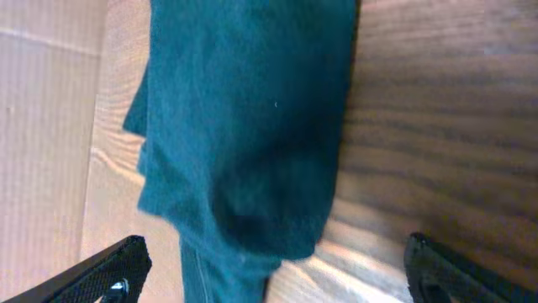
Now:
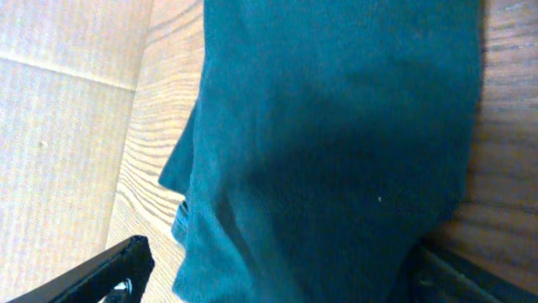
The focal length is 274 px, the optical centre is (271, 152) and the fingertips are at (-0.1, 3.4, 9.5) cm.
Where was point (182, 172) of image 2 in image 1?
[142, 116]
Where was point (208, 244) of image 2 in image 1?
[162, 165]
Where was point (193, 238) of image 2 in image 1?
[151, 165]
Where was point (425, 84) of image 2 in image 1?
[312, 15]
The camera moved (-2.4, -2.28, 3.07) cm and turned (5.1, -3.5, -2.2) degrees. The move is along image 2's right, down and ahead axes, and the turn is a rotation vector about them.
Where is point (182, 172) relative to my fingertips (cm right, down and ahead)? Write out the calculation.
Same point in image 1: (142, 116)
Lens distortion: small
Without the rotation = (142, 116) rotated by (-5.1, 3.5, 2.2) degrees = (164, 137)
Parallax in y = 137 - 172 = -35 px
Pixels from centre = 137 - 152 = -15 px
Depth = (focal length × move down - pixels from centre × move ahead) / parallax = (274 × (-2.28) - (-15) × 3.07) / (-35) = (-624.72 - (-46.05)) / (-35) = -578.67 / (-35) = 16.5 cm
Right of the camera = (x - centre x) × depth / focal length = (182 - 271) × 16.5 / 274 = -5.4 cm
Down from the camera = (y - centre y) × depth / focal length = (172 - 152) × 16.5 / 274 = 1.2 cm
From the fingertips = (right, down, depth) - fingertips = (-5.4, 1.2, 16.5) - (-0.1, 3.4, 9.5) = (-5.3, -2.2, 7.0) cm
Would the fingertips close on that exact spot? no
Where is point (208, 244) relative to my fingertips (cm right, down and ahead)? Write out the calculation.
Same point in image 1: (162, 165)
Lens distortion: small
Without the rotation = (162, 165) rotated by (-5.1, 3.5, 2.2) degrees = (179, 185)
Parallax in y = 185 - 244 = -59 px
Pixels from centre = 185 - 152 = 33 px
Depth = (focal length × move down - pixels from centre × move ahead) / parallax = (274 × (-2.28) - 33 × 3.07) / (-59) = (-624.72 - 101.31) / (-59) = -726.03 / (-59) = 12.3 cm
Right of the camera = (x - centre x) × depth / focal length = (208 - 271) × 12.3 / 274 = -2.8 cm
Down from the camera = (y - centre y) × depth / focal length = (244 - 152) × 12.3 / 274 = 4.1 cm
From the fingertips = (right, down, depth) - fingertips = (-2.8, 4.1, 12.3) - (-0.1, 3.4, 9.5) = (-2.7, 0.7, 2.8) cm
Would the fingertips close on that exact spot? no
